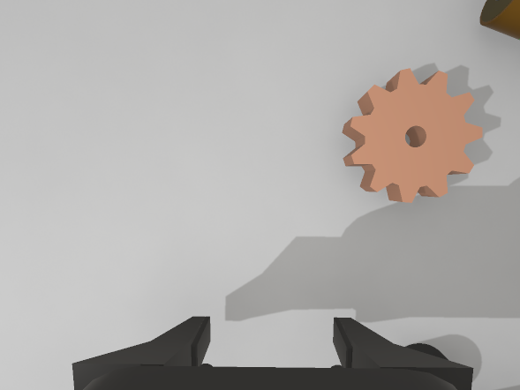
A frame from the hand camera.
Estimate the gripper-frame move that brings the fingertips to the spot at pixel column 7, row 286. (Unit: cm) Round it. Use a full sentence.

That's 13 cm to the left, 2 cm up and 1 cm forward.

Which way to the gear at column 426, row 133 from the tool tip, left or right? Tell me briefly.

right

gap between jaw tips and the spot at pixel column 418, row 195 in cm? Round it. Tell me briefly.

Something like 9 cm.

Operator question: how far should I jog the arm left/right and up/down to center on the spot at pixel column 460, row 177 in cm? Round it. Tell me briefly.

Go 9 cm to the right and 7 cm up.

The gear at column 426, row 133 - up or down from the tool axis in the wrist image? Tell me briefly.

It's up.

